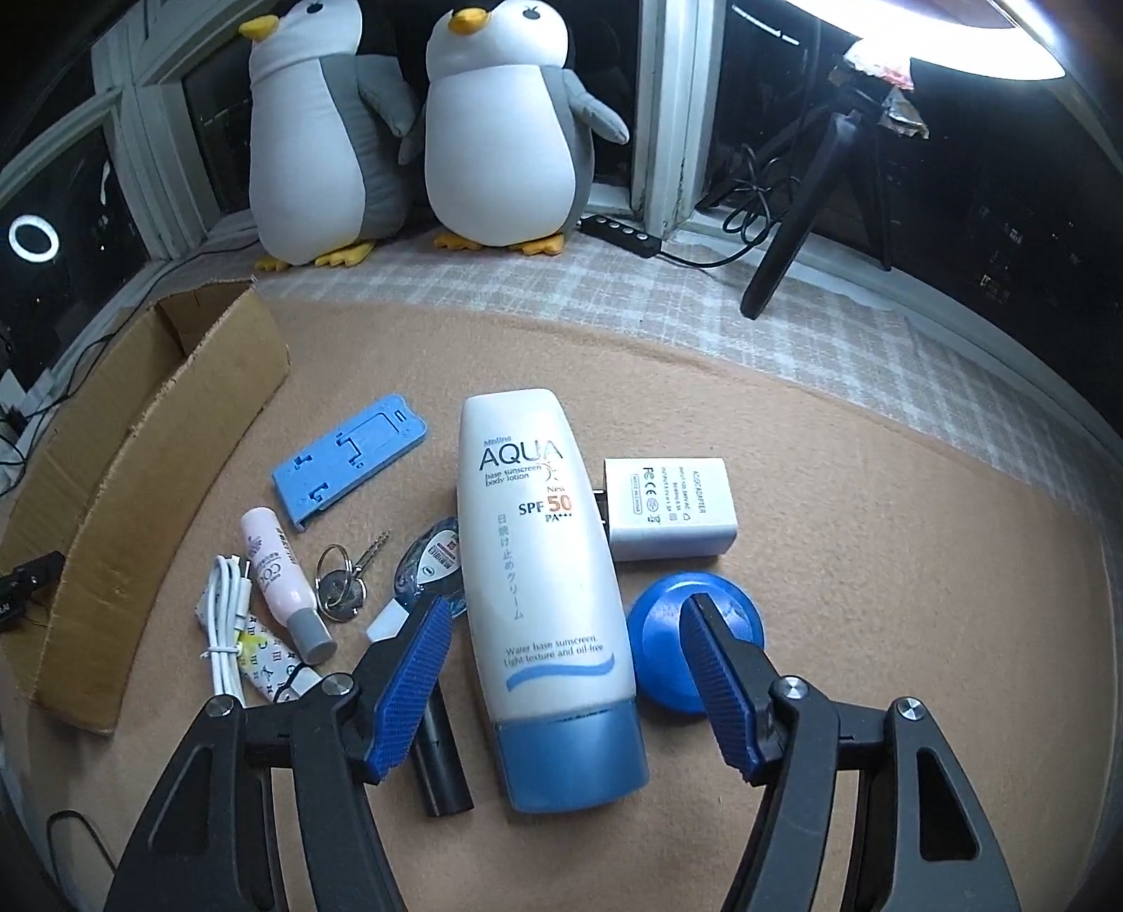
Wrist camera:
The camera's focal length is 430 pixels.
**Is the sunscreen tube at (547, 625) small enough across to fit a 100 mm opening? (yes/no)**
yes

